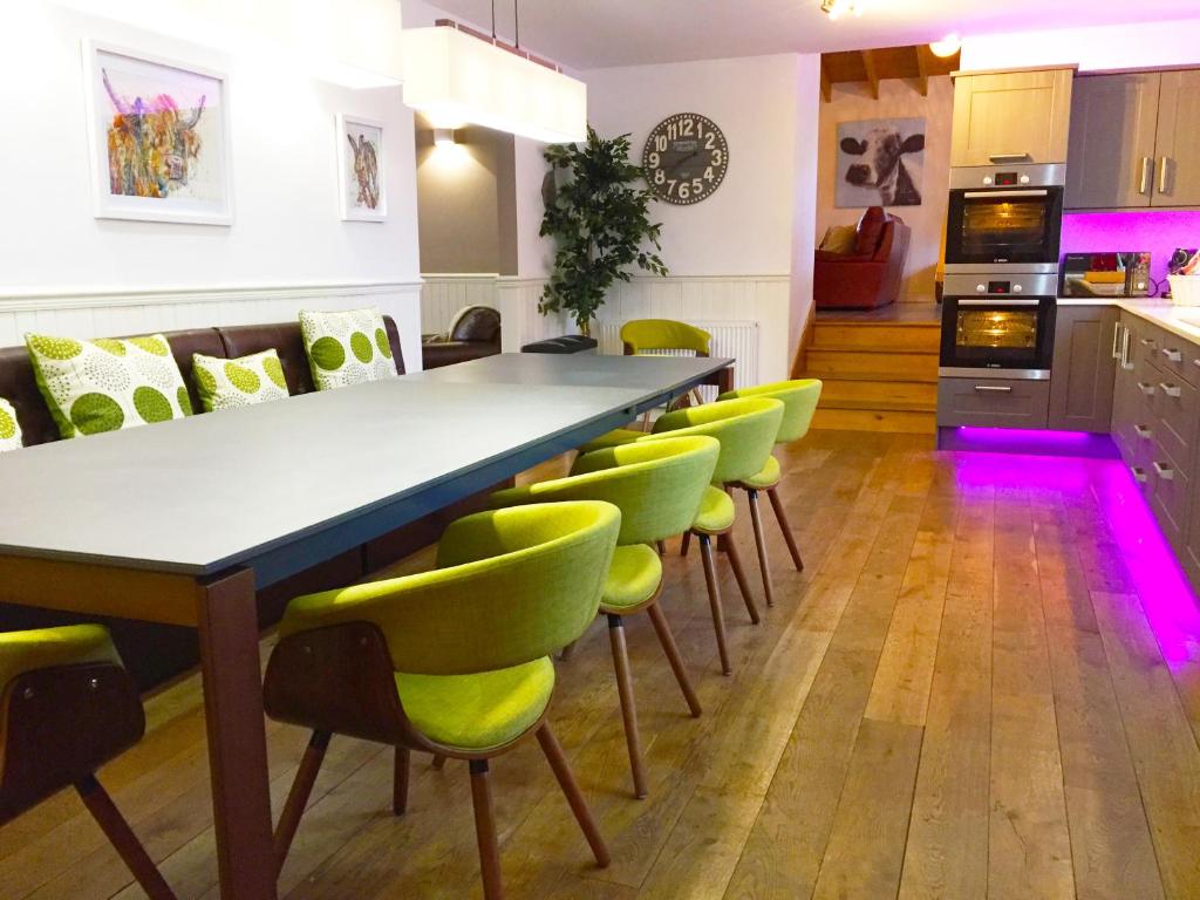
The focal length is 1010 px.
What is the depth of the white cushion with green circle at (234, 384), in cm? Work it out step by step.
Endpoints: (196, 384), (283, 369)
Actual size ≈ 33.3 cm
Size in the image = √((283 − 196)² + (384 − 369)²) = 88 px
Depth = focal length × actual size ÷ size in the image = 1010 × 33.3 ÷ 88 = 382.2 cm
